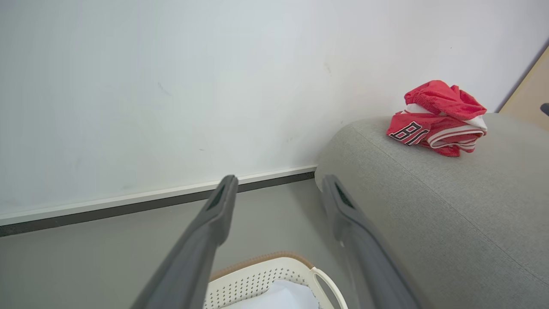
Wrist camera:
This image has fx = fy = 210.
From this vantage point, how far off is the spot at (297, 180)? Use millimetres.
840 mm.
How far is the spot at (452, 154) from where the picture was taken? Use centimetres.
44.4 cm.
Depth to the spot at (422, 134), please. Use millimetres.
450 mm.
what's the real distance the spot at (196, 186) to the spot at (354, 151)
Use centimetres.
47.5 cm.
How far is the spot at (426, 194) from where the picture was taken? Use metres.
0.403 m.
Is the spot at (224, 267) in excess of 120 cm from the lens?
No.
